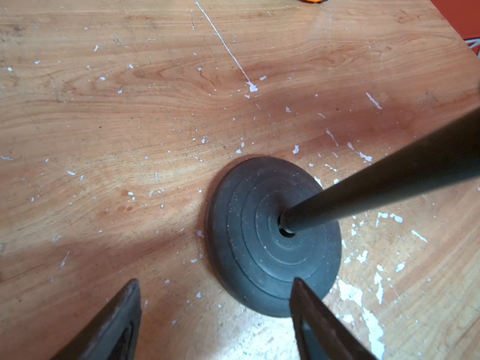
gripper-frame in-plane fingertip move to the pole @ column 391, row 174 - right by 56 millimetres, up by 59 millimetres
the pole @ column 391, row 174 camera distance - 64 millimetres
